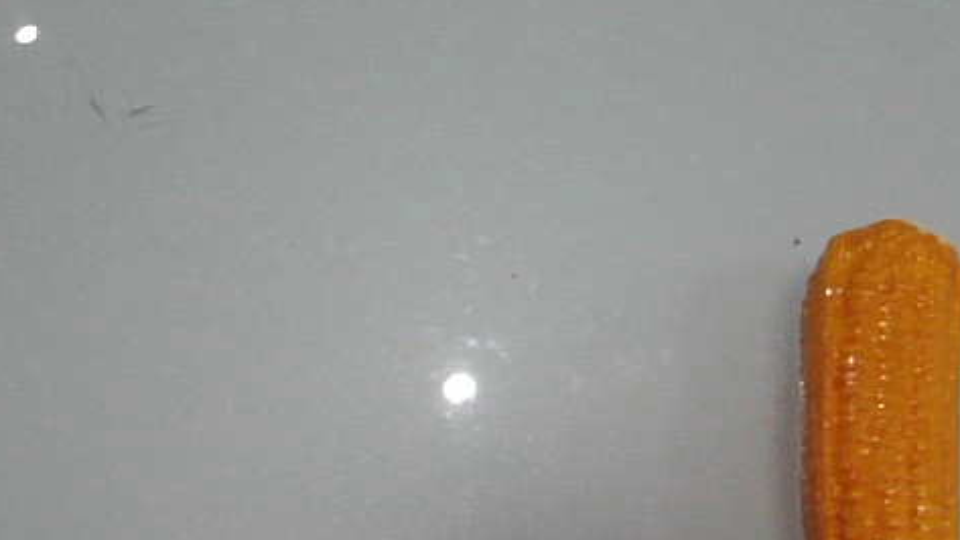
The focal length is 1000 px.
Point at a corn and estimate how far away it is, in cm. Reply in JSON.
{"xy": [883, 309], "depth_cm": 28.3}
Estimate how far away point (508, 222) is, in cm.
37.2
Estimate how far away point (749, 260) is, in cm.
34.9
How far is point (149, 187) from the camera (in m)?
0.405
